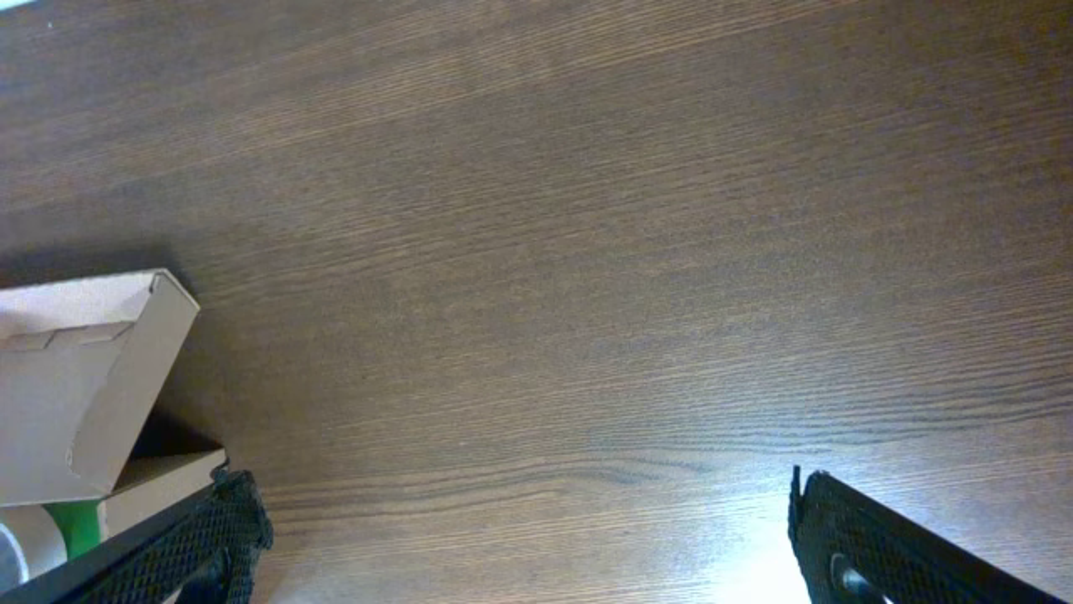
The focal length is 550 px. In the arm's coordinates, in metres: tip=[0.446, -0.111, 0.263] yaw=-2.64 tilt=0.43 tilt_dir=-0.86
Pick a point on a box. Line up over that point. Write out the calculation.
Box: pixel (94, 329)
Where the gripper would land: (572, 350)
Offset right in the picture ~ -0.336 m
Offset up in the picture ~ 0.011 m
Picture right, in the arm's axes = (cos(yaw), sin(yaw)) = (cos(-2.64), sin(-2.64)) = (-0.877, -0.481)
Picture up, in the arm's axes = (-sin(yaw), cos(yaw)) = (0.481, -0.877)
Move = offset right * picture right + offset up * picture up = -0.336 * (-0.877, -0.481) + 0.011 * (0.481, -0.877) = (0.300, 0.152) m
New position = tip + move = (0.446, -0.111) + (0.300, 0.152) = (0.746, 0.041) m
Distance to move = sqrt(0.300**2 + 0.152**2) = 0.336 m
Already lined up (within 0.02 m)? 0.336 >= 0.02, so no
